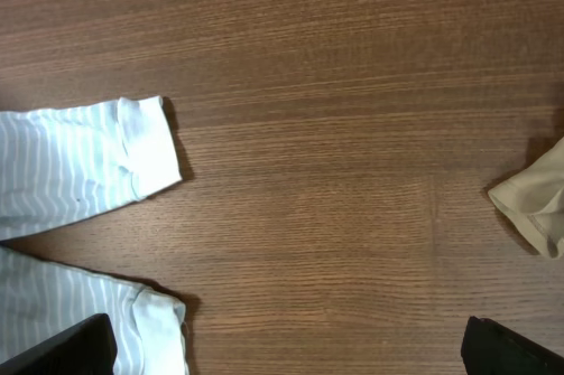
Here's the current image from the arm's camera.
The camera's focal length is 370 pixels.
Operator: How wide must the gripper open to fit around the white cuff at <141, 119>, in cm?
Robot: about 3.6 cm
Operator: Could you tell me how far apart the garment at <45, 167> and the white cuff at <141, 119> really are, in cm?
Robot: about 8.9 cm
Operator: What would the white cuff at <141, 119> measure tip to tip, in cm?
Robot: about 7.0 cm
